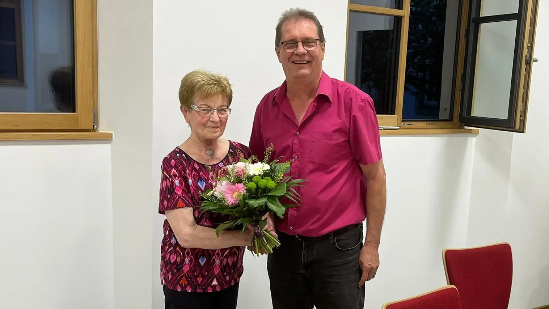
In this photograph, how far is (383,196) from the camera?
1861mm

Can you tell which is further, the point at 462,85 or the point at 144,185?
the point at 462,85

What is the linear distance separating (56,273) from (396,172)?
2.29 metres

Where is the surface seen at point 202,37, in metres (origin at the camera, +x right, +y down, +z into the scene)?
(-0.39, -0.63, 2.33)

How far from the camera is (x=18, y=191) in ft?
7.30

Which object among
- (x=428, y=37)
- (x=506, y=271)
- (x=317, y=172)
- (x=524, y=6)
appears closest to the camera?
(x=317, y=172)

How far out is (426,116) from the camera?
3.57 meters

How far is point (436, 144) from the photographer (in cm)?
332

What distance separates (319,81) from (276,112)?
238 millimetres

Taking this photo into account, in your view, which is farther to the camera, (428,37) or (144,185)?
(428,37)

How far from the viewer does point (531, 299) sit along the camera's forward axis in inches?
148

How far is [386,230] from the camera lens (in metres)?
3.21

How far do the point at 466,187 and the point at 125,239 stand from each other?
2.61 metres

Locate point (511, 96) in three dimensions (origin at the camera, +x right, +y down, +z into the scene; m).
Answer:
(1.69, -0.41, 3.09)

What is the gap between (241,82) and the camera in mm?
2479

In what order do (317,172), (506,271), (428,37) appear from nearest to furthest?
(317,172) < (506,271) < (428,37)

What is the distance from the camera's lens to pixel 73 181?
7.74ft

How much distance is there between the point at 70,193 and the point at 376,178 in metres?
1.63

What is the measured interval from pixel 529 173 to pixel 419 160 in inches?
43.0

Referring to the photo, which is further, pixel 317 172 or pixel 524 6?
pixel 524 6

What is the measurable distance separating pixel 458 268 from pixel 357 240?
59cm

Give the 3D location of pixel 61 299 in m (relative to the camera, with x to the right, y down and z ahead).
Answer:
(-1.17, 0.80, 2.38)

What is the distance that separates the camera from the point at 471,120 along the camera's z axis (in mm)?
3393
